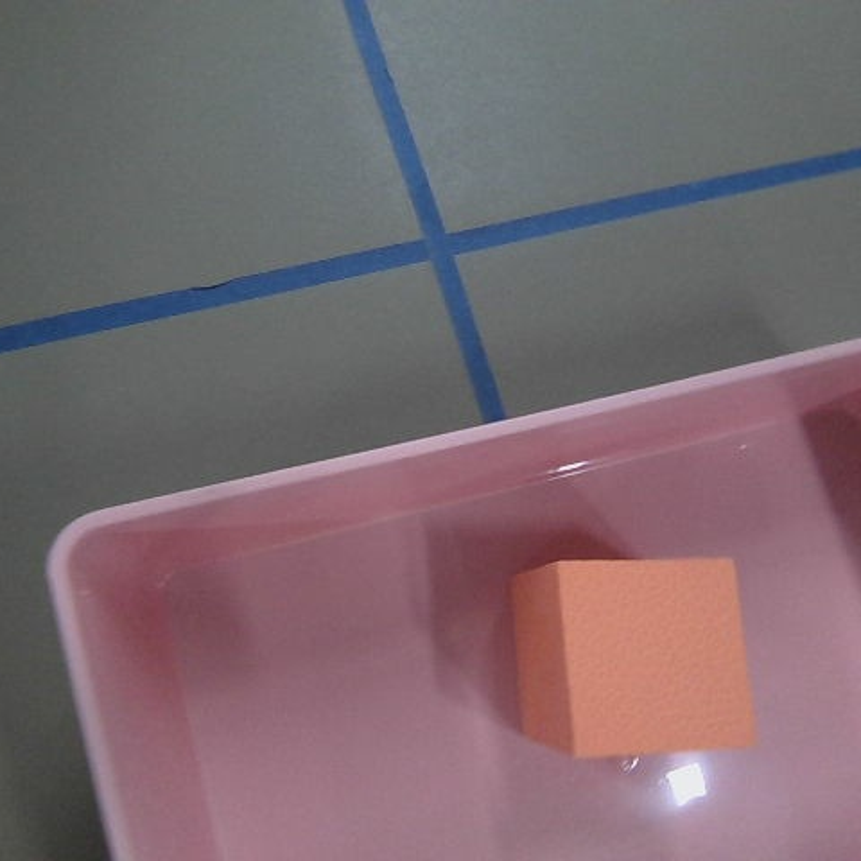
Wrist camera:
true width of the orange block (cm): 8.0
